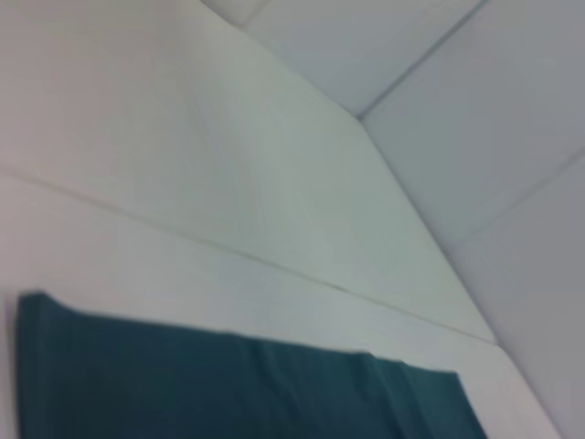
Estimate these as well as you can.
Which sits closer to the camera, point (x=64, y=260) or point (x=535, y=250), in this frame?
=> point (x=64, y=260)
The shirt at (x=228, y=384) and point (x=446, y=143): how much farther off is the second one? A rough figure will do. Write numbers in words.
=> seven hundred fifty-four millimetres
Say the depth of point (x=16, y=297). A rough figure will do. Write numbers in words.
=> two hundred ninety-nine millimetres
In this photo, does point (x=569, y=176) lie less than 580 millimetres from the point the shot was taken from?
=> no
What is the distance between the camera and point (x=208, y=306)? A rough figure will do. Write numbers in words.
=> four hundred sixteen millimetres
